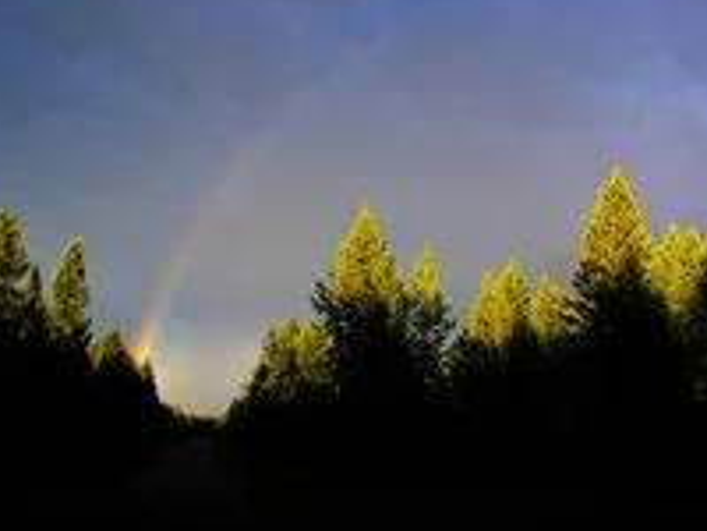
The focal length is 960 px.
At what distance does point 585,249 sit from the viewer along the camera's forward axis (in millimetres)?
36781

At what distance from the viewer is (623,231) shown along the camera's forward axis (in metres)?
36.1

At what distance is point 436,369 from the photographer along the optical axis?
5550 centimetres

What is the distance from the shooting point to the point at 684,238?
69.9 m

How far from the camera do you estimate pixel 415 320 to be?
57.2 meters

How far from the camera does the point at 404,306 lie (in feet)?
171

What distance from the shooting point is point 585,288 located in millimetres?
36420
